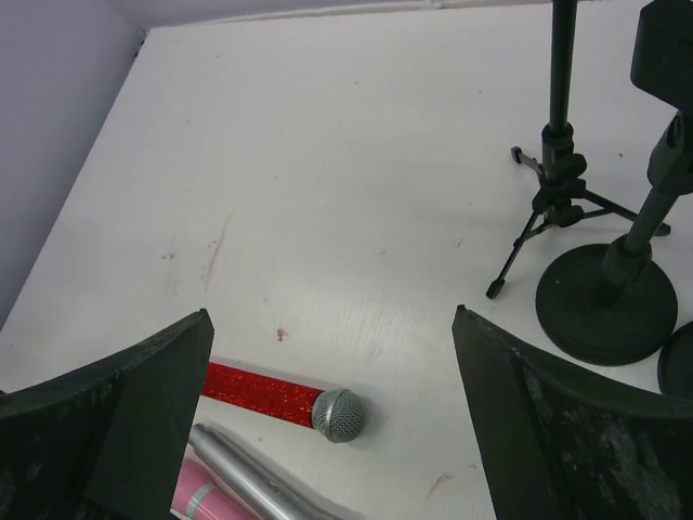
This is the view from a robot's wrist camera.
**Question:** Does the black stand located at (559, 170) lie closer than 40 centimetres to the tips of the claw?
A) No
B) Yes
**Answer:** B

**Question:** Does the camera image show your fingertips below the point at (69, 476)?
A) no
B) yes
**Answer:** A

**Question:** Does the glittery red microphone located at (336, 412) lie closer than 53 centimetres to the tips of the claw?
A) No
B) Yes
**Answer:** B

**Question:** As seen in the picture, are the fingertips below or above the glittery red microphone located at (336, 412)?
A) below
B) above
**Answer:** B

